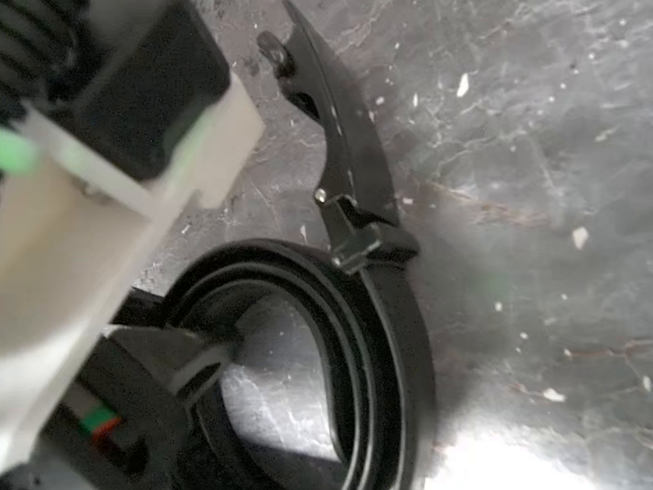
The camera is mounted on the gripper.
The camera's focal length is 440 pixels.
The picture puts the spot at (550, 274) at a depth of 5.1 in.
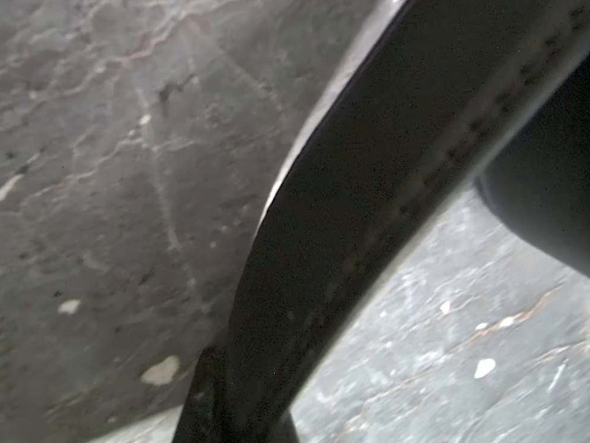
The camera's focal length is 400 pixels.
The picture puts the spot at (31, 223) at a depth of 2.6 in.
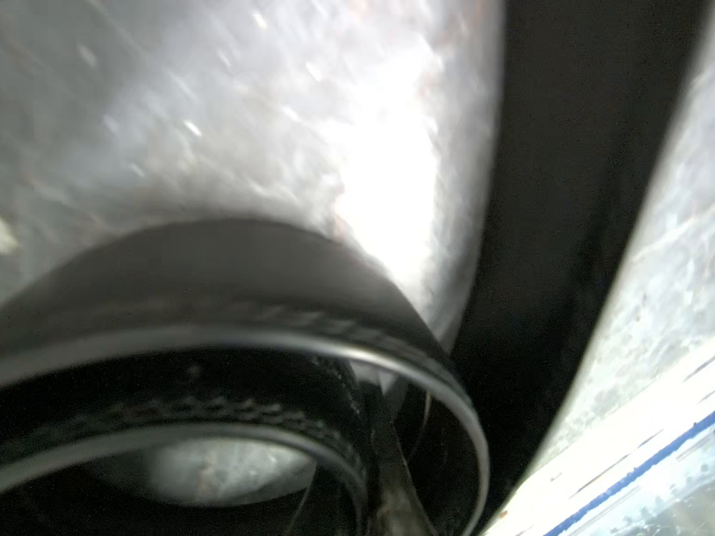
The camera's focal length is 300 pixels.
The picture puts the spot at (600, 334) at a depth of 4.2 in.
